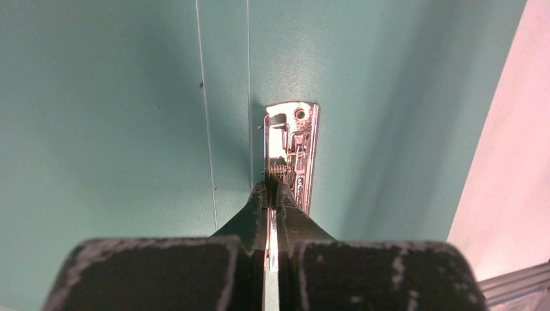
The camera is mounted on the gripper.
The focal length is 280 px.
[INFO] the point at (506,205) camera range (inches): 14
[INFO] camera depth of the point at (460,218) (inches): 14
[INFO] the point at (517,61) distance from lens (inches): 10
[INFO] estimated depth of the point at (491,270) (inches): 17
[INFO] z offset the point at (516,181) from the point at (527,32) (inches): 4
